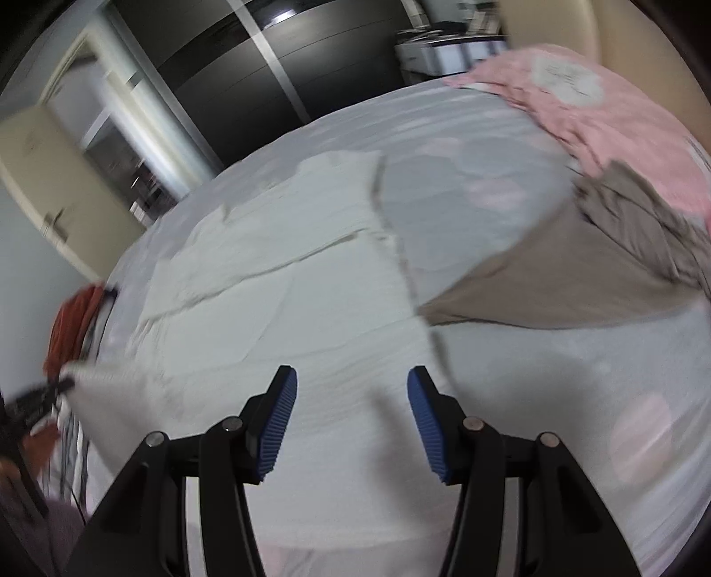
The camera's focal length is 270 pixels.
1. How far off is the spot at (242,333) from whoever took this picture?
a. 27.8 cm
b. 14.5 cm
a. 27.8 cm
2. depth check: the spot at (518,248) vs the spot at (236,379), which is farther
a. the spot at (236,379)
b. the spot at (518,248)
a. the spot at (236,379)
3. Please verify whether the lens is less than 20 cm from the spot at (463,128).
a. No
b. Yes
a. No
